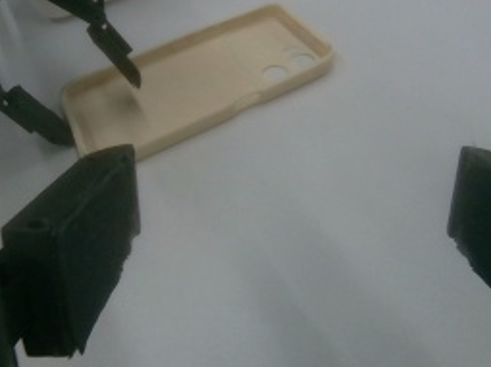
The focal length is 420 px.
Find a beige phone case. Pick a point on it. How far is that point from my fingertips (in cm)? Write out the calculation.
Where the fingertips would meet: at (288, 164), depth: about 11.2 cm
Beige phone case: at (220, 70), depth: about 28.0 cm
Ahead = object depth - fingertip depth = 28.0 - 11.2 = 16.8 cm
Right of the fingertips: about -3.2 cm
Down from the fingertips: about -5.3 cm
Straight-line distance = sqrt(ahead^2 + right^2 + down^2) = sqrt(16.8^2 + (-3.2)^2 + (-5.3)^2) = 17.9 cm
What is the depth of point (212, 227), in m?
0.21
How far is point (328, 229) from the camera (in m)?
0.20
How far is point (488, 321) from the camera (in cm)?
16.8
